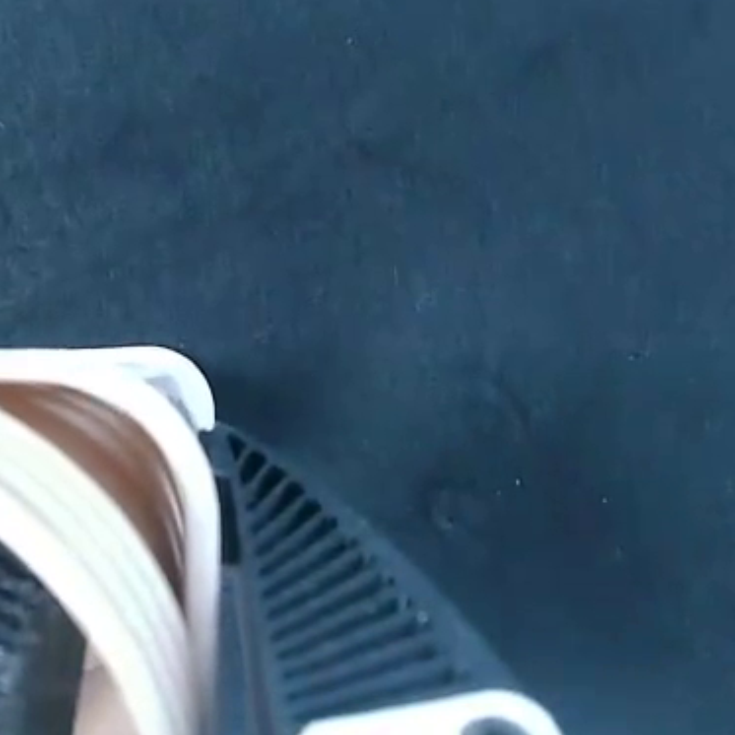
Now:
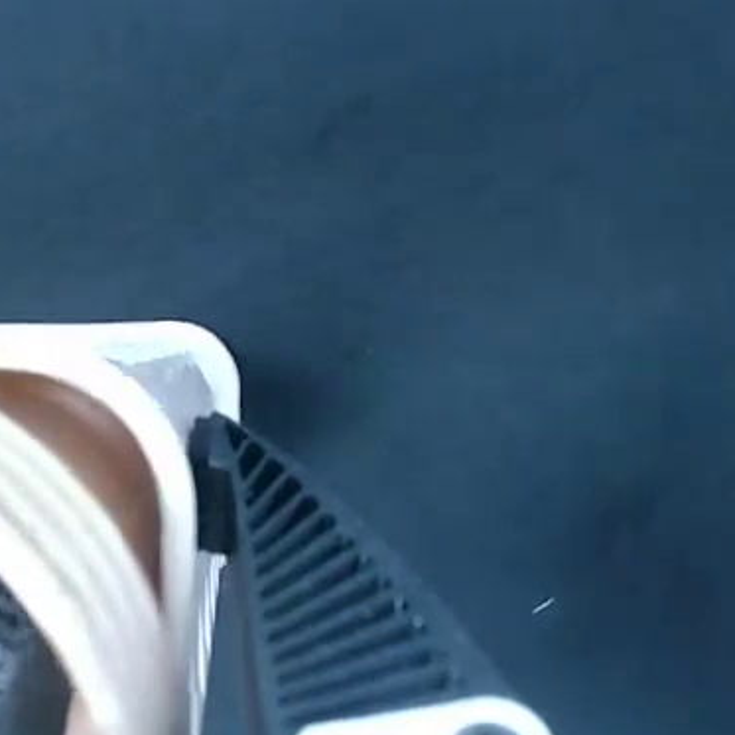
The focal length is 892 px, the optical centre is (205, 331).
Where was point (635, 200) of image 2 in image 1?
[391, 213]
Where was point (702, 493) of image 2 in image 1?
[478, 490]
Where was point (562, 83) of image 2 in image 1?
[315, 106]
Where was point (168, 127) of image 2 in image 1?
out of view
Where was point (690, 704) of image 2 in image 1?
hidden
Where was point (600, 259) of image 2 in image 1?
[363, 272]
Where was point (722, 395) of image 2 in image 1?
[487, 394]
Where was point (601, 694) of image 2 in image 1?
hidden
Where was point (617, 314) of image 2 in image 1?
[384, 324]
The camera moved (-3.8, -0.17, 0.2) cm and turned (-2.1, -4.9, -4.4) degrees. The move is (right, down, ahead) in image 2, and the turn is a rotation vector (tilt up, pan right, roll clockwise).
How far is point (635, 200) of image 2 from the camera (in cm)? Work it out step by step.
Match in image 1: (391, 213)
Lens distortion: small
Without the rotation = (391, 213) rotated by (2.1, 4.9, 4.4) degrees = (484, 195)
Parallax in x = 484 - 635 = -151 px
Pixels from centre = 484 - 205 = 279 px
Depth = (focal length × move right - pixels from centre × move ahead) / parallax = (892 × (-3.8) - 279 × 0.2) / (-151) = (-3389.6 - 55.8) / (-151) = -3445.4 / (-151) = 22.8 cm
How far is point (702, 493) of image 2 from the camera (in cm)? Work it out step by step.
Match in image 1: (478, 490)
Lens distortion: small
Without the rotation = (478, 490) rotated by (2.1, 4.9, 4.4) degrees = (550, 485)
Parallax in x = 550 - 702 = -152 px
Pixels from centre = 550 - 205 = 345 px
Depth = (focal length × move right - pixels from centre × move ahead) / parallax = (892 × (-3.8) - 345 × 0.2) / (-152) = (-3389.6 - 69) / (-152) = -3458.6 / (-152) = 22.8 cm
